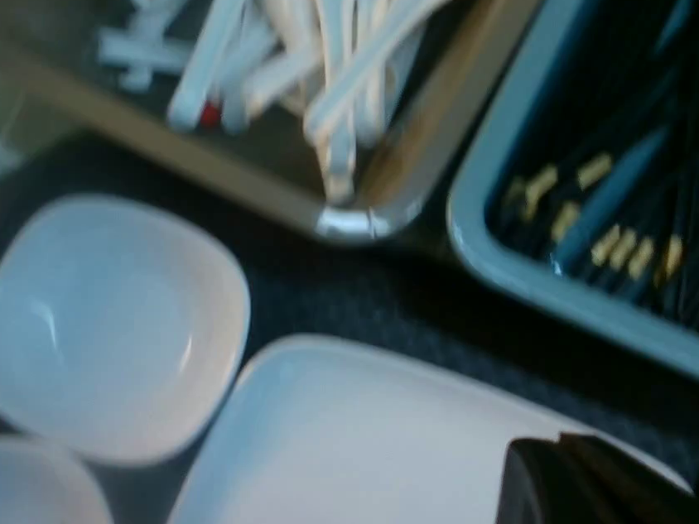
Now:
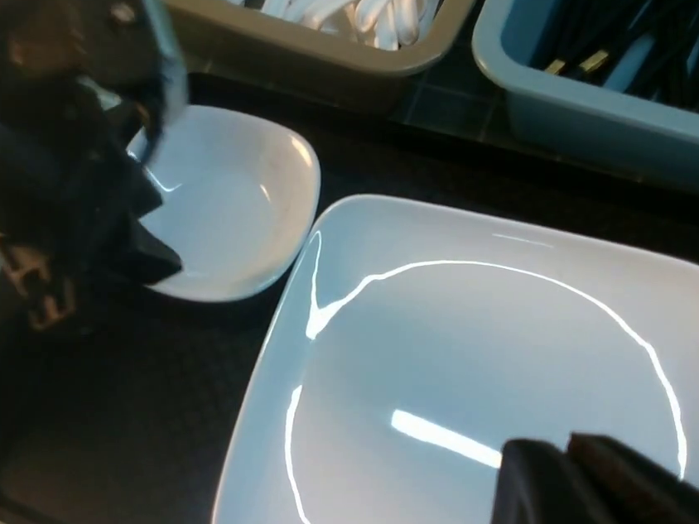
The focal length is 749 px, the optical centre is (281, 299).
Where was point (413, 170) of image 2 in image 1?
[364, 290]
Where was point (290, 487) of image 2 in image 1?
out of view
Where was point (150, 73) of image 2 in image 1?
moved
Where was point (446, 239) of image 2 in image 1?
[394, 393]
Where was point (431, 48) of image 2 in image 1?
[397, 215]
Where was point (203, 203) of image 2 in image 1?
[109, 315]
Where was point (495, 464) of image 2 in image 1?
out of view
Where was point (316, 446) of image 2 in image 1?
out of view
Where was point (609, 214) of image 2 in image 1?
[582, 371]
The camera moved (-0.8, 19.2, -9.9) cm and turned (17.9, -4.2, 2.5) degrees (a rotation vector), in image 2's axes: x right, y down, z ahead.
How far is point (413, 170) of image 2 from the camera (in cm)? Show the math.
Same point in image 1: (364, 290)
Lens distortion: small
With the camera's turn undone = (364, 290) rotated by (-17.9, 4.2, -2.5) degrees = (431, 527)
Disparity in y = 527 − 170 = 357 px
Pixels from centre = 527 − 299 = 228 px
Depth = (focal length × move down − pixels from centre × move ahead) / disparity = (749 × 19.2 − 228 × (-9.9)) / 357 = (14380.8 − (-2257.2)) / 357 = 16638 / 357 = 46.6 cm
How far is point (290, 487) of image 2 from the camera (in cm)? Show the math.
Same point in image 1: out of view, so can't triangulate
Estimated depth ≈ 39.7 cm
